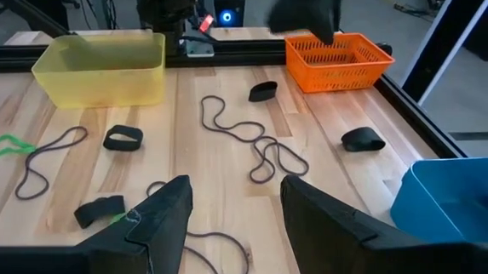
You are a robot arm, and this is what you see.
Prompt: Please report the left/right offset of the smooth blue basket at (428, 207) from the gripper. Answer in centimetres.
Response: 17.7 right

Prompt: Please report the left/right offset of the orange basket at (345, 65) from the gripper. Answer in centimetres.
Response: 19.4 right

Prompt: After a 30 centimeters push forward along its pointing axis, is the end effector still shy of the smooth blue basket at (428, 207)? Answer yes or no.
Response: no

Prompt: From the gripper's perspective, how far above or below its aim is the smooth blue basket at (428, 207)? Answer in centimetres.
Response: 8.3 down

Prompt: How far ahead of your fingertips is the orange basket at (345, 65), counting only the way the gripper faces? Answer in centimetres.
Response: 35.0

